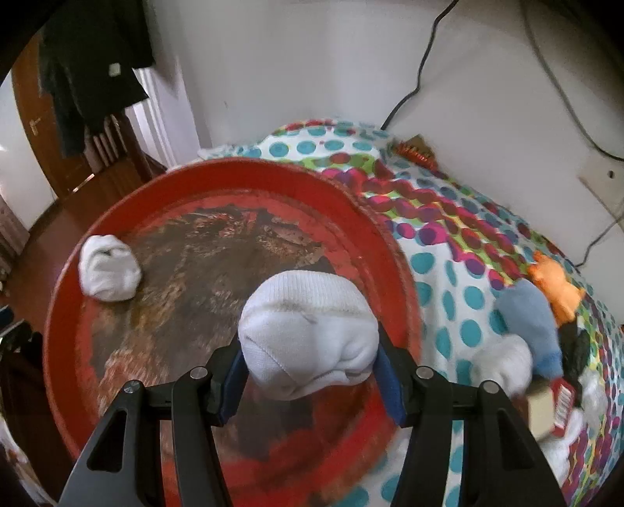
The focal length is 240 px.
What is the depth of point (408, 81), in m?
0.238
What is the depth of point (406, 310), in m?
0.137
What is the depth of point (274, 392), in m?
0.088
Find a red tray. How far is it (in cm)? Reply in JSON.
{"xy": [206, 231], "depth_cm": 22.2}
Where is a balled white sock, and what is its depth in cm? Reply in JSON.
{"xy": [308, 333], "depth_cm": 8.8}
